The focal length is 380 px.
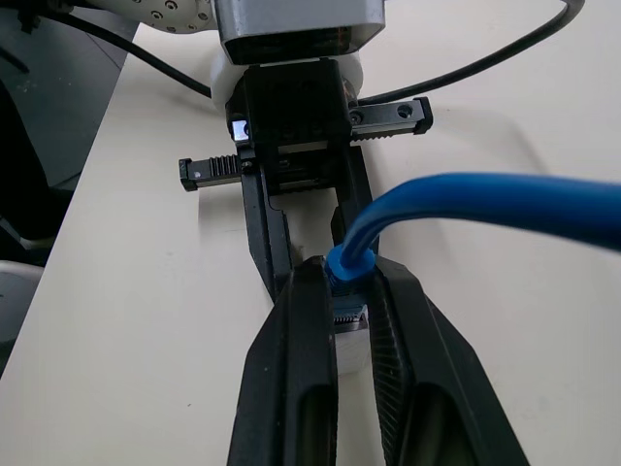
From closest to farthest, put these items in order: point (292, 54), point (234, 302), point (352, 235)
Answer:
point (352, 235)
point (292, 54)
point (234, 302)

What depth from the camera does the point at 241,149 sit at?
0.137m

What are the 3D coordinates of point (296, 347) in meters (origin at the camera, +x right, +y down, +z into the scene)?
(-0.001, 0.019, 0.064)

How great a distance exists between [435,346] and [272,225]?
0.263 ft

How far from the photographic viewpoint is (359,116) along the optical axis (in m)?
0.146

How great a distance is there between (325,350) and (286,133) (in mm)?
86

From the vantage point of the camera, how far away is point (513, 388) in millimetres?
150

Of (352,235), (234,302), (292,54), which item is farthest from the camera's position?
(234,302)

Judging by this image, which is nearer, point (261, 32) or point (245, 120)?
point (261, 32)

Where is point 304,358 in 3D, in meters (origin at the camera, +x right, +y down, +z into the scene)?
(0.000, 0.020, 0.062)

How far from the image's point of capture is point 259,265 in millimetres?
131

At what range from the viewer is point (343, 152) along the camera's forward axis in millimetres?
143

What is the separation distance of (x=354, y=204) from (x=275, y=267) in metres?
0.038

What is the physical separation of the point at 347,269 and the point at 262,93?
0.078m

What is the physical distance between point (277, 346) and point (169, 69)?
201 mm

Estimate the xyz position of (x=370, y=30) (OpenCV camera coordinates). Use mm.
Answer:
(16, -49, 92)

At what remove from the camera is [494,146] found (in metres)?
0.213

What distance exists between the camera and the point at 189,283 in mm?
171

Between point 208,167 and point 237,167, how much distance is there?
0.013 metres

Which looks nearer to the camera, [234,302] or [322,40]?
[322,40]

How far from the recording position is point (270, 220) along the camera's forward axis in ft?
0.440

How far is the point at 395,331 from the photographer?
6.7 centimetres

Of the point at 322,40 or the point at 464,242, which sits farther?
the point at 464,242
